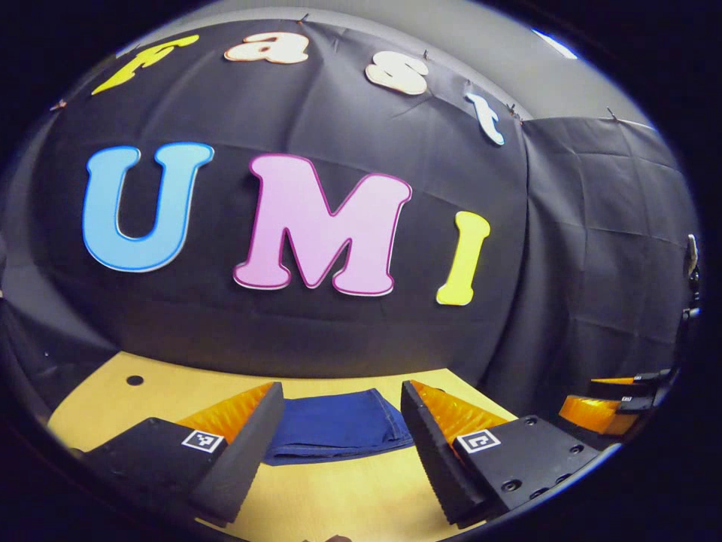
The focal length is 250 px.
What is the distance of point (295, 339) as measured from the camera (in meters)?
0.485

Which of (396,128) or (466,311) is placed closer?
(396,128)

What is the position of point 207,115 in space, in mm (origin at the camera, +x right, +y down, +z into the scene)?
(-292, -353, 303)

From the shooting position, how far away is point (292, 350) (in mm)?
487

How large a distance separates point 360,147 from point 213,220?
0.335 m

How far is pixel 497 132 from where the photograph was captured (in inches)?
25.15

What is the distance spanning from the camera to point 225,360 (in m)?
0.431

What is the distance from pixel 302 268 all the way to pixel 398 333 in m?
0.308

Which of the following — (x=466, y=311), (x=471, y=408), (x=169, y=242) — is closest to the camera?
(x=471, y=408)

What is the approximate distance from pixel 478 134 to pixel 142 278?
3.254 ft

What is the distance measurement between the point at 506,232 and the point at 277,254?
694mm

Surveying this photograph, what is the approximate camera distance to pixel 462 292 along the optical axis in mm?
631

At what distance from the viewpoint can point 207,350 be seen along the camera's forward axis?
0.411 meters

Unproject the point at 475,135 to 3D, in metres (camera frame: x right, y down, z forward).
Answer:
(0.372, -0.484, 0.587)

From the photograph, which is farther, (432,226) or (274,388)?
(432,226)

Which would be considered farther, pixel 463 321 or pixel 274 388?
pixel 463 321

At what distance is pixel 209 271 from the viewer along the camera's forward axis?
1.243 feet

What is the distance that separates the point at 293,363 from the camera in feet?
1.629

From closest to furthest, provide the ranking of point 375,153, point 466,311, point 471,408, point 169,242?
1. point 471,408
2. point 169,242
3. point 375,153
4. point 466,311

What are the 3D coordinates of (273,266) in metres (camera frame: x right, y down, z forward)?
(-0.163, -0.009, 0.427)

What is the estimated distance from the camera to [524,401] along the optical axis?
0.585 m

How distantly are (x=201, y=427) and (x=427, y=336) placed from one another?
2.029 ft

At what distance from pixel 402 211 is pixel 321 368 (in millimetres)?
451
